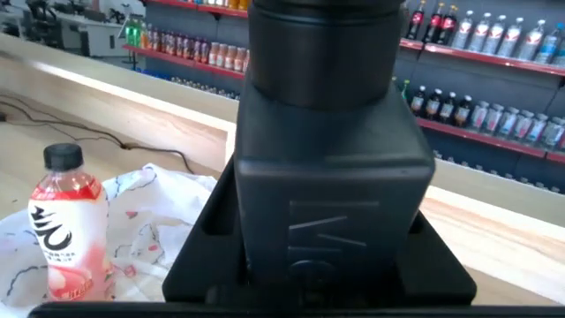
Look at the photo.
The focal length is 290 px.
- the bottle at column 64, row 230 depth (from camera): 10.2 inches
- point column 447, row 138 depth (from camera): 76.8 inches
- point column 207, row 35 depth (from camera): 95.9 inches
